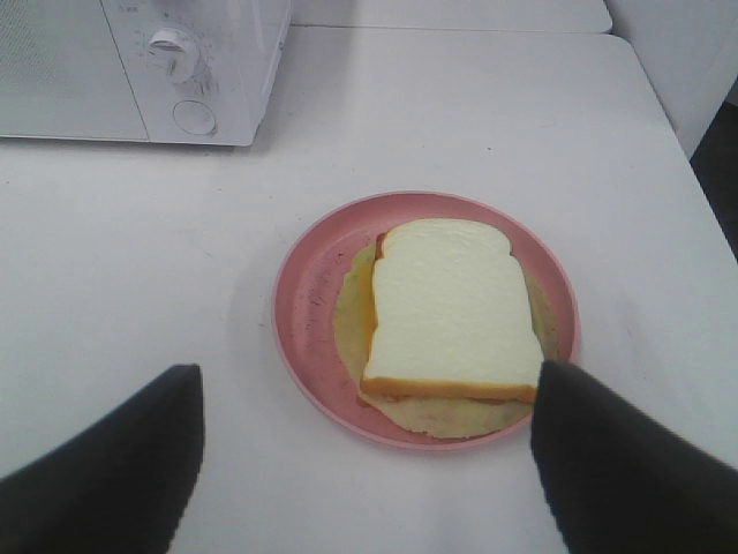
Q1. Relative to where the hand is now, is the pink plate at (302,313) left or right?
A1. left

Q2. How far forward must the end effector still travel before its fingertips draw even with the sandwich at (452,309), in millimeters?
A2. 224 millimeters

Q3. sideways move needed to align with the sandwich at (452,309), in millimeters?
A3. 57 millimeters right

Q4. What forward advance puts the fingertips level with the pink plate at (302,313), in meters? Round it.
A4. 0.27 meters

